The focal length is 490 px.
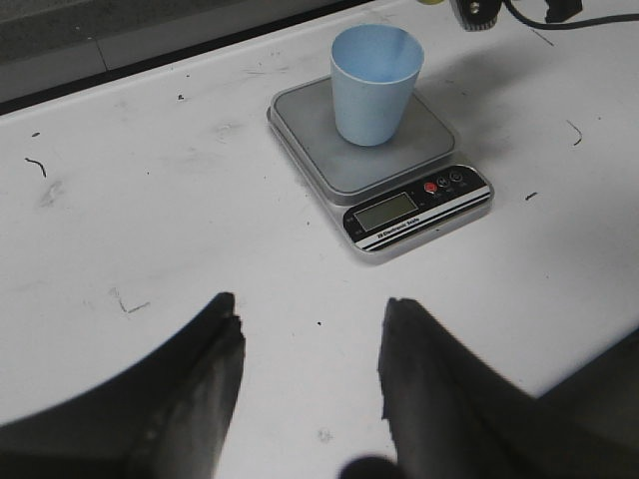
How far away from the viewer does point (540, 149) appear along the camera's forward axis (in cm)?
50.3

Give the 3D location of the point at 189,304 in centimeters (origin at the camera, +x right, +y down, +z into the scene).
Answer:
(-10.5, 7.0, 39.2)

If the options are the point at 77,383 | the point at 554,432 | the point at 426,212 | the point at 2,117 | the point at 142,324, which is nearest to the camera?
the point at 554,432

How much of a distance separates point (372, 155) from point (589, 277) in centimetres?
21.0

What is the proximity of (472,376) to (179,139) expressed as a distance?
18.13 inches

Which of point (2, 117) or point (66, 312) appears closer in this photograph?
point (66, 312)

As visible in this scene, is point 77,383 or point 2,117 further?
point 2,117

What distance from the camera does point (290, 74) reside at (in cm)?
56.6

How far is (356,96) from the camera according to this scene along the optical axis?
39.0cm

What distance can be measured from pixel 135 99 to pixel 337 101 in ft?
0.804

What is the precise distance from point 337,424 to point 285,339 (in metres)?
0.072

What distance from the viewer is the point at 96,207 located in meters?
0.447

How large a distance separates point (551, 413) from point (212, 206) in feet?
1.316

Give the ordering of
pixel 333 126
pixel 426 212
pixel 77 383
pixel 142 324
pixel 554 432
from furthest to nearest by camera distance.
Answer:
pixel 333 126 → pixel 426 212 → pixel 142 324 → pixel 77 383 → pixel 554 432

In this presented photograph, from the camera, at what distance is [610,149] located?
0.505 meters

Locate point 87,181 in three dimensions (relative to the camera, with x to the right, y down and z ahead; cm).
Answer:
(-21.9, -3.4, 46.4)

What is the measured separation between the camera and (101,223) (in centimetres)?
43.7

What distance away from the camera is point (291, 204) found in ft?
1.489

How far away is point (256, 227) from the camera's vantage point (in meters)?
0.438

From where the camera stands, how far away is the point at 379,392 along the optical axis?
1.159 feet

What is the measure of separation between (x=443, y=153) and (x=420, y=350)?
1.221 feet

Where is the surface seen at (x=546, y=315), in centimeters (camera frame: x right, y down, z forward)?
(18.0, 7.9, 39.3)

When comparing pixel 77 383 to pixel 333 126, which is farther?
pixel 333 126
